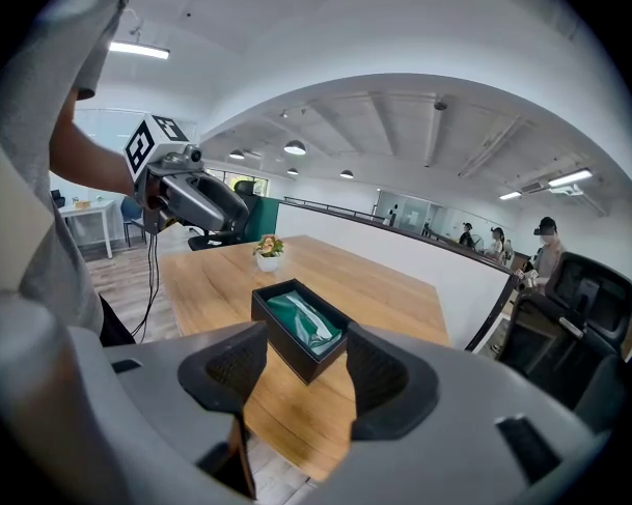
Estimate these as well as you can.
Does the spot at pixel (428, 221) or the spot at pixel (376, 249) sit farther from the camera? The spot at pixel (428, 221).
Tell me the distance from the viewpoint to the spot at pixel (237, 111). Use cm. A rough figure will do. About 168 cm.
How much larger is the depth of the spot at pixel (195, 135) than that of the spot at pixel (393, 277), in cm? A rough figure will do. About 172 cm.
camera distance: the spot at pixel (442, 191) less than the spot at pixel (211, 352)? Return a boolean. False
